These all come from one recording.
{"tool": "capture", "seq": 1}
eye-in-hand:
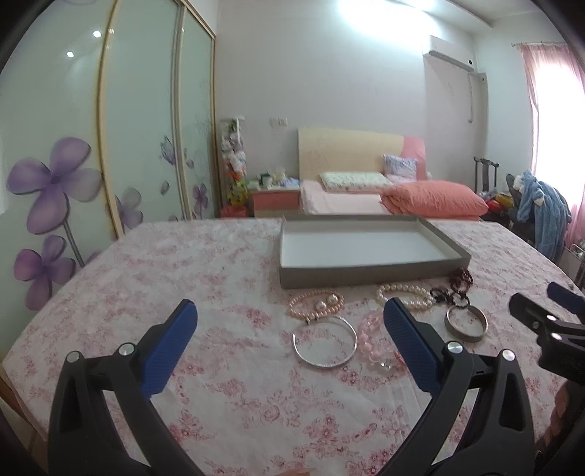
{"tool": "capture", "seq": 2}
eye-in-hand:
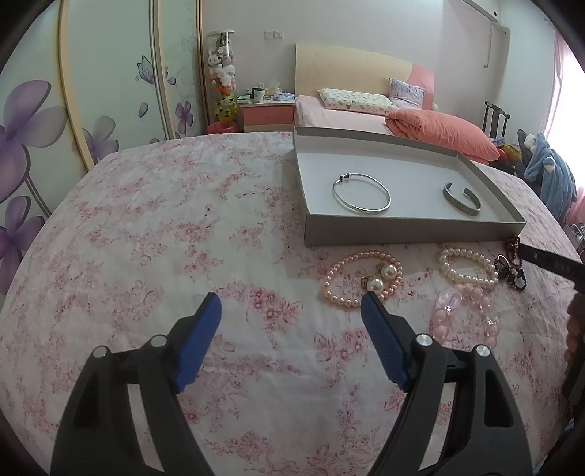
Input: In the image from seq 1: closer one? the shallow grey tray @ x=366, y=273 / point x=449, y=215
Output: The shallow grey tray @ x=366, y=273
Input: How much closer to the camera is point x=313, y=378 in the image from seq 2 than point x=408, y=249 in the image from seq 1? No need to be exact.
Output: 282 mm
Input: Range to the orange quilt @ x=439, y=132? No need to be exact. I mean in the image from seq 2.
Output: Approx. 966 mm
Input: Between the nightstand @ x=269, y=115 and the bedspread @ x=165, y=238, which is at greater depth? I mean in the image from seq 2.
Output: The nightstand
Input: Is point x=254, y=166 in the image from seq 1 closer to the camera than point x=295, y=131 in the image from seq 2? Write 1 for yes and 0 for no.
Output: 0
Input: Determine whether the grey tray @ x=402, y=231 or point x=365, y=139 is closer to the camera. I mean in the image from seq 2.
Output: The grey tray @ x=402, y=231
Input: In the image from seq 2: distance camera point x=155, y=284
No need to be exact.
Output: Approx. 161 mm
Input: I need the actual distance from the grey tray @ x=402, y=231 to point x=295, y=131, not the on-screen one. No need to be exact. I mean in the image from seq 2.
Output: Approx. 221 mm
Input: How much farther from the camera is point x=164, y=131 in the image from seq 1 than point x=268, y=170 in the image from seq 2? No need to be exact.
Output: 935 mm
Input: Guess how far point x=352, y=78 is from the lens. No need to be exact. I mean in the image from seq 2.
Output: Approx. 1714 mm
